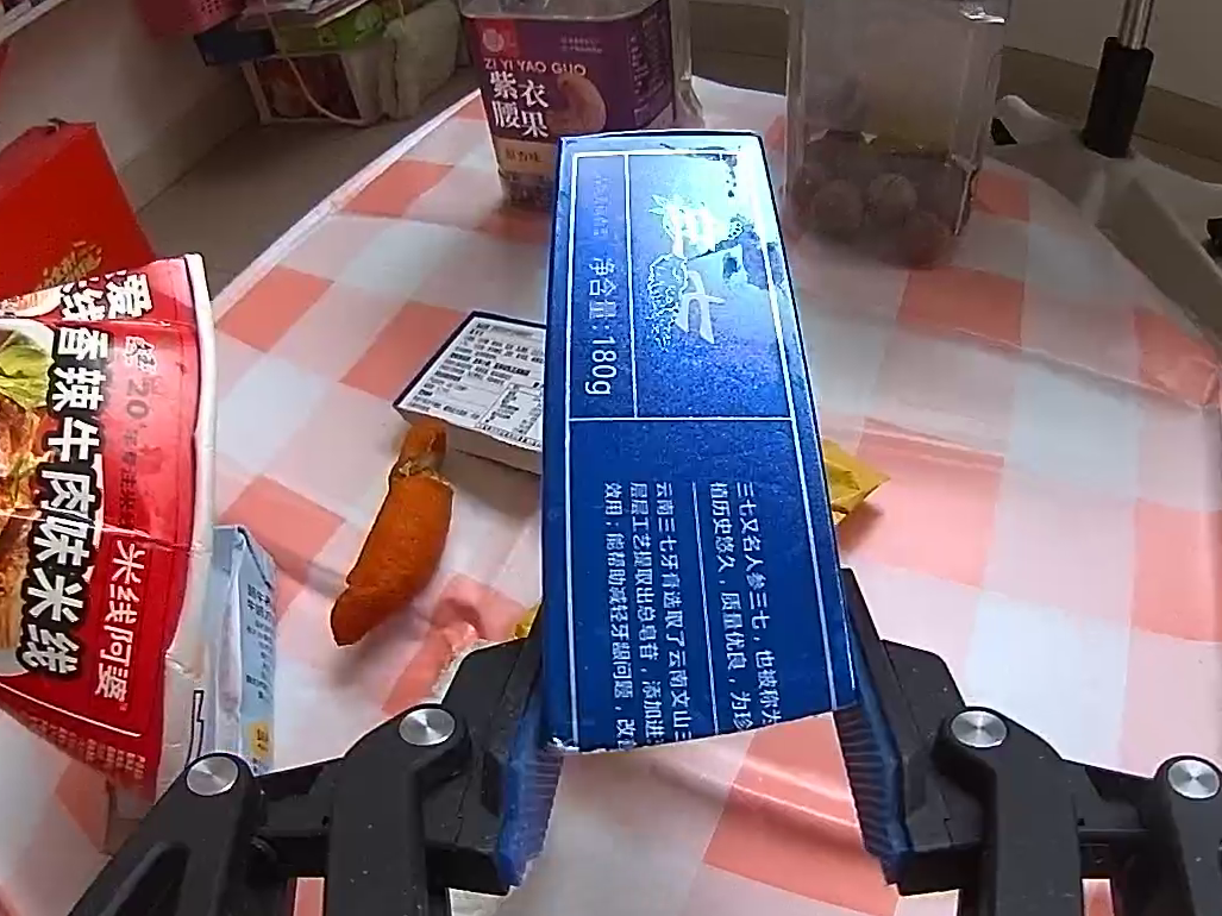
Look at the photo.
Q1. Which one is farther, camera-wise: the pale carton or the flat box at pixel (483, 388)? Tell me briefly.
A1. The flat box is further away.

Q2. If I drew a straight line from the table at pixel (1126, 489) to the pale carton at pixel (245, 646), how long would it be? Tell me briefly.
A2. 318mm or so.

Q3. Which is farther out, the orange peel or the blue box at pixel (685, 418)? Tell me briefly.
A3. The orange peel lies farther out.

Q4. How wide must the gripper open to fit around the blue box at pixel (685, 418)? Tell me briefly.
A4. It measures about 39mm.

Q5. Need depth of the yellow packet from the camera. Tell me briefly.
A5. About 240mm.

